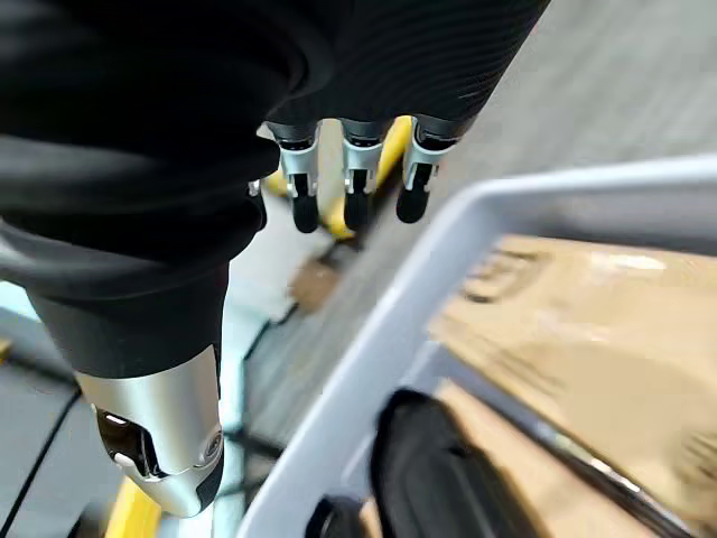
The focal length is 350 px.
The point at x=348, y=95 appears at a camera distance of 8.5 centimeters.
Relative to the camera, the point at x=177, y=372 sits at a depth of 7.6 centimeters.
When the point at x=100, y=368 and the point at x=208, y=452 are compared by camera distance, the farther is the point at x=208, y=452.
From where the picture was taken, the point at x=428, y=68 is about 7.7 centimeters away.
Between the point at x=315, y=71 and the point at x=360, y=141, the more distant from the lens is the point at x=360, y=141.
